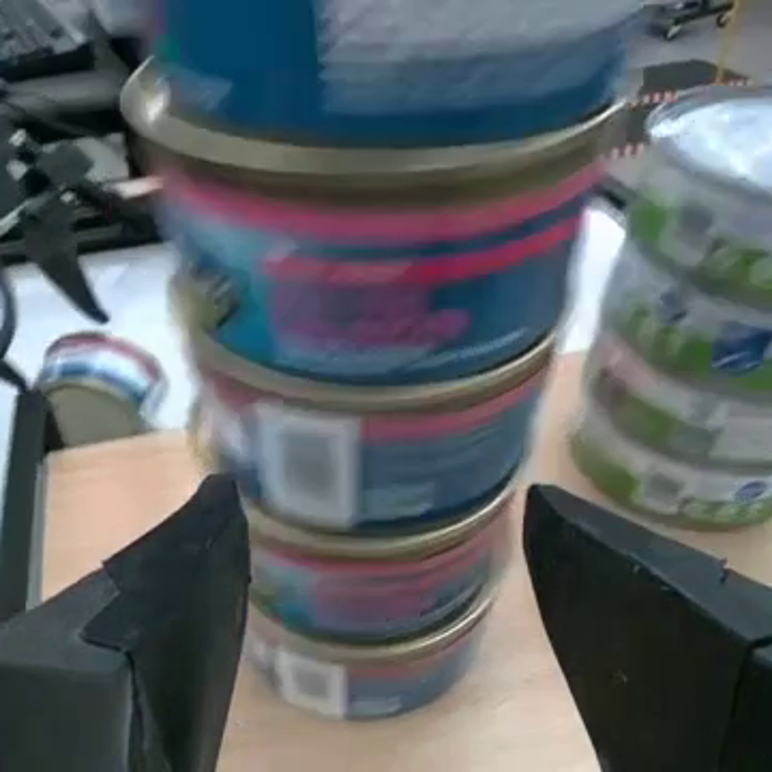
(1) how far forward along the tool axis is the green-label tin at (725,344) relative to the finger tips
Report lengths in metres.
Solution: 0.093 metres.
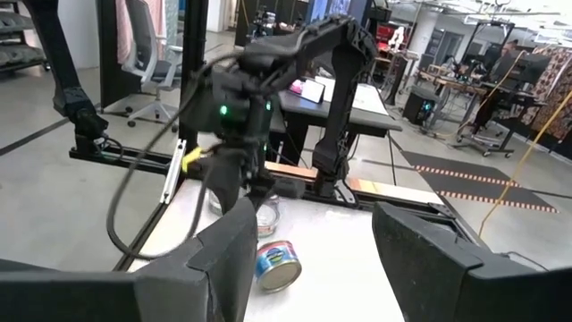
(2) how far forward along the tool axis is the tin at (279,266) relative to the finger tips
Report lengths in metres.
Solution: 0.268 metres.
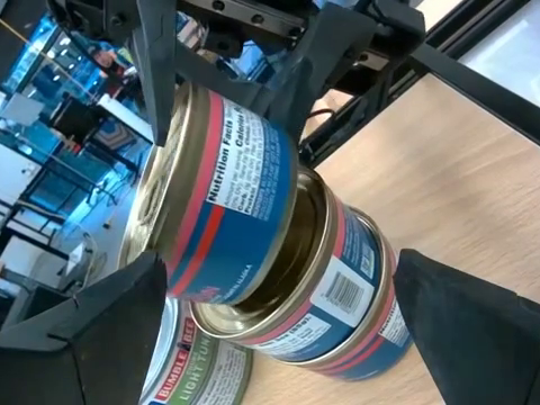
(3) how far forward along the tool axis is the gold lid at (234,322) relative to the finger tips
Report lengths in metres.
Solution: 0.025 metres.
